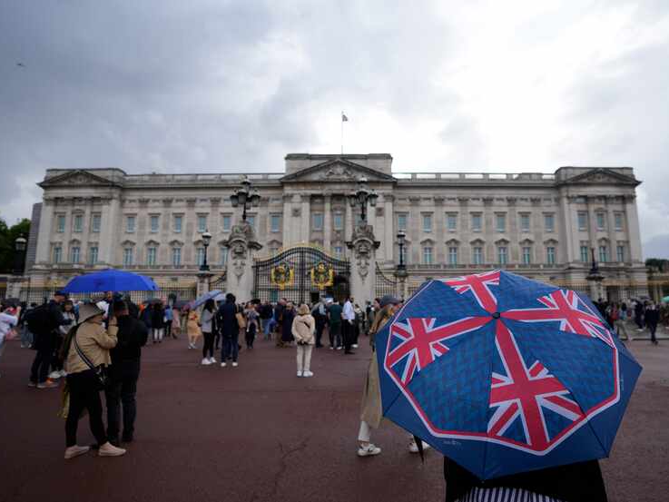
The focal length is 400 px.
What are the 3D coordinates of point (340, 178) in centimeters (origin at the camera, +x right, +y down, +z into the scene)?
(70, -838, 4609)

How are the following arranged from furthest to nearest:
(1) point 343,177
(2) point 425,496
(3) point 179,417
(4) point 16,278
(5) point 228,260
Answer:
(1) point 343,177
(4) point 16,278
(5) point 228,260
(3) point 179,417
(2) point 425,496

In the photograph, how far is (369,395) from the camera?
4.27 metres

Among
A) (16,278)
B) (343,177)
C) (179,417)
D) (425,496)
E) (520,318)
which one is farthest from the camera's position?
(343,177)

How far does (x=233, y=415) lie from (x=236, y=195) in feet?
43.7

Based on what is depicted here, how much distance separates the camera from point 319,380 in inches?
323

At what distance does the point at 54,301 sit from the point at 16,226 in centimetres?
6709

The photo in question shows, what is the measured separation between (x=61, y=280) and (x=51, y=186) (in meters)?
11.6

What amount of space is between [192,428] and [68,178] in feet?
172

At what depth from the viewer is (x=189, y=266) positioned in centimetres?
4653

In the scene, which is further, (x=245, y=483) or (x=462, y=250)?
(x=462, y=250)

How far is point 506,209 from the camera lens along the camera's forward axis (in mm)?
48106

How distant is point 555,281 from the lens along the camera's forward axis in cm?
4211

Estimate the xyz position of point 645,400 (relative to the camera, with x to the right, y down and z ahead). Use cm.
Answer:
(521, 251, 683)

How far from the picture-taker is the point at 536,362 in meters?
1.66

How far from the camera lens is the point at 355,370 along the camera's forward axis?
30.6 feet

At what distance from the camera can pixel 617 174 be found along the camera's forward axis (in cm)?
4735

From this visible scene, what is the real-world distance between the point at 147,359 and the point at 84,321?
7204 mm

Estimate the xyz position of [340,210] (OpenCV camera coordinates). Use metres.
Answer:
(0.71, -4.75, 46.37)

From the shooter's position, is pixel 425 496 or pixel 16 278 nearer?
pixel 425 496

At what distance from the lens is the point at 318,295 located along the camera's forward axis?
859 inches

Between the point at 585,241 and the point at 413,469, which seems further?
the point at 585,241

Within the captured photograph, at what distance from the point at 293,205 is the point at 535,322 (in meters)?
45.3
